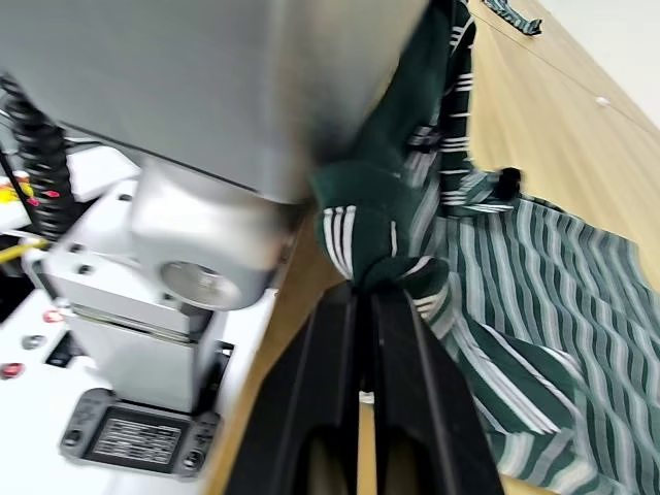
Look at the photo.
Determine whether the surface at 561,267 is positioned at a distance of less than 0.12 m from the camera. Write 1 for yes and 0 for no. 0
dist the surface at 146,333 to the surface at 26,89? about 0.211 m
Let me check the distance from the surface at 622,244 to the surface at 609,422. about 0.232 m
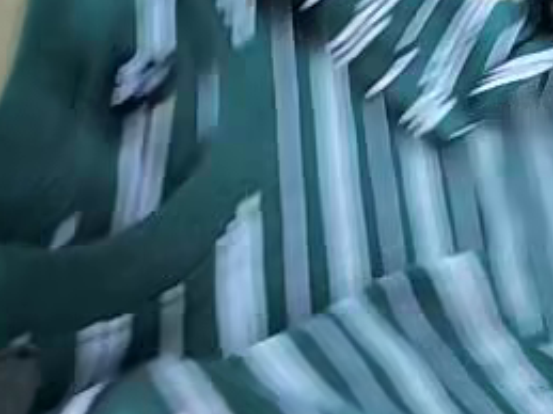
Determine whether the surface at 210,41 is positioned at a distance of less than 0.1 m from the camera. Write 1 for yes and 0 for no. 0
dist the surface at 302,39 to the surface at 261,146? about 0.062 m
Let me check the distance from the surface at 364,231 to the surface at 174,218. about 0.069 m
